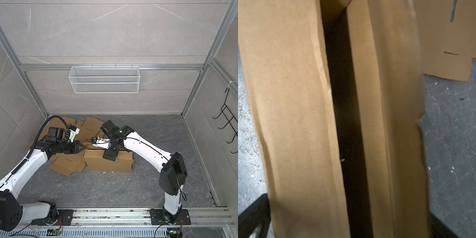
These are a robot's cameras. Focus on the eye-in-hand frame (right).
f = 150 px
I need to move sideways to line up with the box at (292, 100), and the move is 2.5 centimeters to the left.
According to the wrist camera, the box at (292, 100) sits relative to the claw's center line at 5.8 centimeters up.
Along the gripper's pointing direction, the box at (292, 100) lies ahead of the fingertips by 1.7 centimeters.
